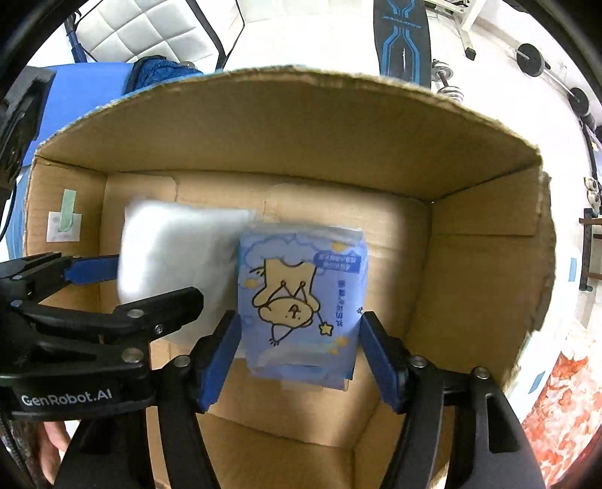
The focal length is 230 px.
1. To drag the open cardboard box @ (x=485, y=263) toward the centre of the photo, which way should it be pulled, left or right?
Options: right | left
left
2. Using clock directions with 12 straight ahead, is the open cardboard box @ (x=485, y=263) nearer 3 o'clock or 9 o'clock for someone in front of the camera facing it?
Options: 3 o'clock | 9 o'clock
9 o'clock
